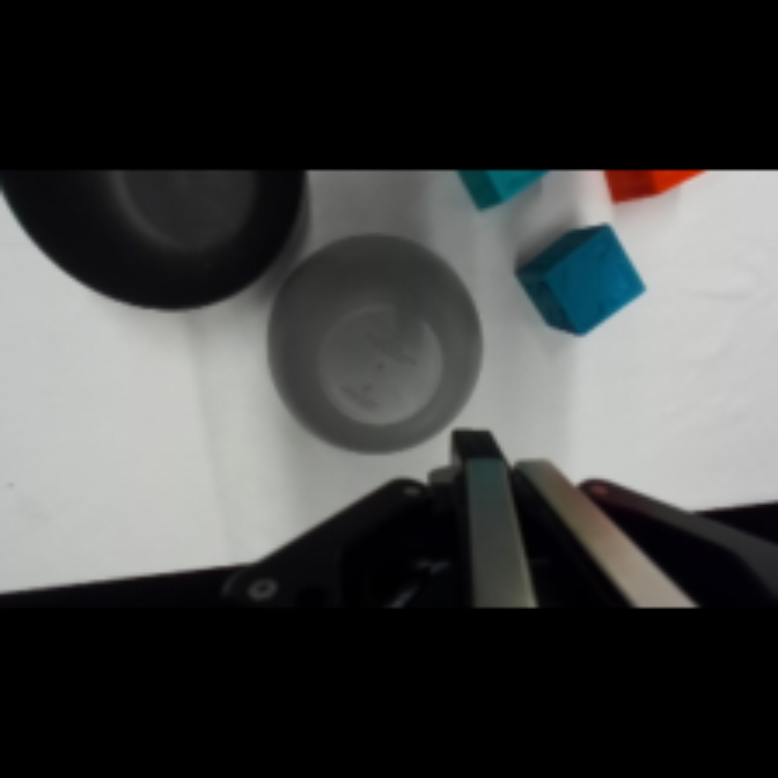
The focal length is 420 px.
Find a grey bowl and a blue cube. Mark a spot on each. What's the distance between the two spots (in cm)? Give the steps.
Grey bowl: pixel (376, 345), depth ≈ 28.6 cm
Blue cube: pixel (588, 276), depth ≈ 29.8 cm
Offset across the image ≈ 15.9 cm
Depth offset = 29.8 - 28.6 = 1.2 cm
Total distance = √(offset across the image² + depth offset²) = √(15.9² + 1.2²) = 15.9 cm
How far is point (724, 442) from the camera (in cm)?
40.2
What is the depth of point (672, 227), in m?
0.344
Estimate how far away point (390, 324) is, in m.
0.286
